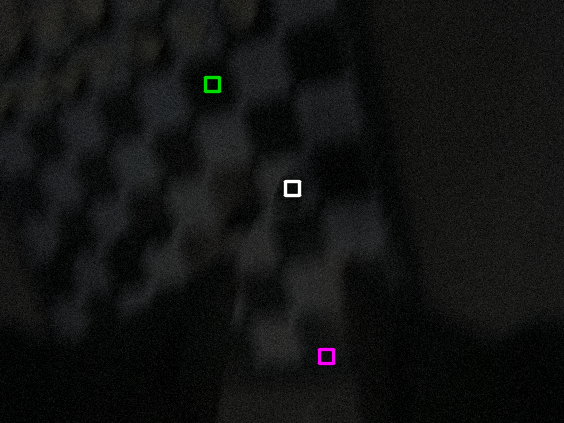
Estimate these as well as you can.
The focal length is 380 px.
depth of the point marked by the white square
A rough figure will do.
215 millimeters.

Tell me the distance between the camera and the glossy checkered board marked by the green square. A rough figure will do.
220 millimeters.

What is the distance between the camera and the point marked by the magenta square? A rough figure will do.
234 millimeters.

